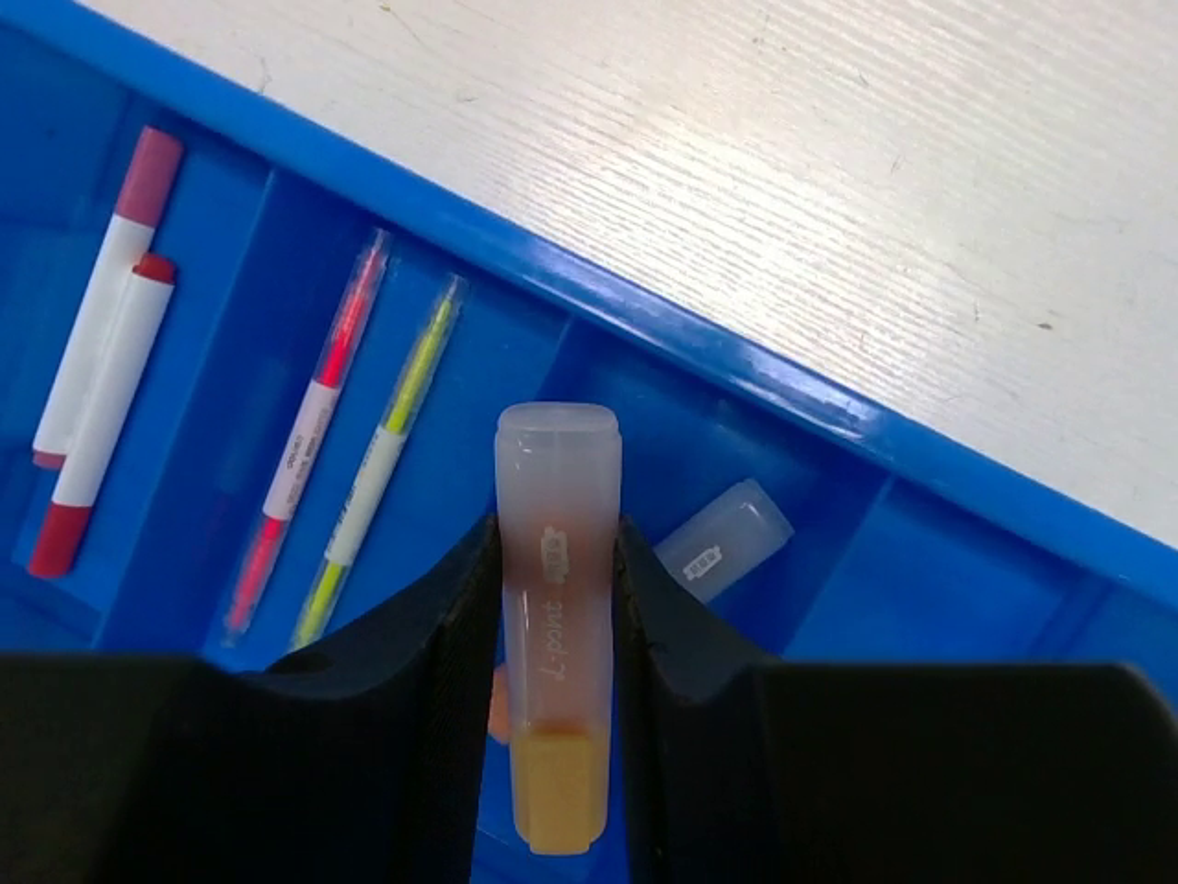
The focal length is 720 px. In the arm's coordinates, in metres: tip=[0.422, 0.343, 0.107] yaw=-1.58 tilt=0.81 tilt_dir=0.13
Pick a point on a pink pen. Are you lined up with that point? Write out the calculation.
Pink pen: at (304, 444)
Spot straight below the gripper: (559, 533)
Error right in the picture ~ -0.100 m
Error up in the picture ~ 0.011 m
Picture right, in the arm's axes = (cos(yaw), sin(yaw)) = (cos(-1.58), sin(-1.58)) = (-0.009, -1.000)
Picture up, in the arm's axes = (-sin(yaw), cos(yaw)) = (1.000, -0.009)
Move = error right * picture right + error up * picture up = -0.100 * (-0.009, -1.000) + 0.011 * (1.000, -0.009) = (0.012, 0.100) m
Goal = tip + move = (0.422, 0.343) + (0.012, 0.100) = (0.434, 0.443) m
Length of the move = sqrt(0.012**2 + 0.100**2) = 0.101 m
Lined up (within 0.02 m)? 0.101 >= 0.02, so no
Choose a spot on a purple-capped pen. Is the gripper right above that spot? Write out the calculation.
Purple-capped pen: at (111, 277)
Spot straight below the gripper: (559, 533)
Error right in the picture ~ -0.165 m
Error up in the picture ~ 0.065 m
Picture right, in the arm's axes = (cos(yaw), sin(yaw)) = (cos(-1.58), sin(-1.58)) = (-0.009, -1.000)
Picture up, in the arm's axes = (-sin(yaw), cos(yaw)) = (1.000, -0.009)
Move = error right * picture right + error up * picture up = -0.165 * (-0.009, -1.000) + 0.065 * (1.000, -0.009) = (0.066, 0.164) m
Goal = tip + move = (0.422, 0.343) + (0.066, 0.164) = (0.488, 0.507) m
Length of the move = sqrt(0.066**2 + 0.164**2) = 0.177 m
Lined up (within 0.02 m)? 0.177 >= 0.02, so no
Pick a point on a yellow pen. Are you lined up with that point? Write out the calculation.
Yellow pen: at (383, 452)
Spot straight below the gripper: (559, 533)
Error right in the picture ~ -0.073 m
Error up in the picture ~ 0.008 m
Picture right, in the arm's axes = (cos(yaw), sin(yaw)) = (cos(-1.58), sin(-1.58)) = (-0.009, -1.000)
Picture up, in the arm's axes = (-sin(yaw), cos(yaw)) = (1.000, -0.009)
Move = error right * picture right + error up * picture up = -0.073 * (-0.009, -1.000) + 0.008 * (1.000, -0.009) = (0.009, 0.073) m
Goal = tip + move = (0.422, 0.343) + (0.009, 0.073) = (0.431, 0.416) m
Length of the move = sqrt(0.009**2 + 0.073**2) = 0.074 m
Lined up (within 0.02 m)? 0.074 >= 0.02, so no
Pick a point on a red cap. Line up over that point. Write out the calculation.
Red cap: at (61, 538)
Spot straight below the gripper: (559, 533)
Error right in the picture ~ -0.194 m
Error up in the picture ~ -0.025 m
Picture right, in the arm's axes = (cos(yaw), sin(yaw)) = (cos(-1.58), sin(-1.58)) = (-0.009, -1.000)
Picture up, in the arm's axes = (-sin(yaw), cos(yaw)) = (1.000, -0.009)
Move = error right * picture right + error up * picture up = -0.194 * (-0.009, -1.000) + (-0.025) * (1.000, -0.009) = (-0.023, 0.194) m
Goal = tip + move = (0.422, 0.343) + (-0.023, 0.194) = (0.399, 0.537) m
Length of the move = sqrt((-0.023)**2 + 0.194**2) = 0.195 m
Lined up already (within 0.02 m)? 0.195 >= 0.02, so no
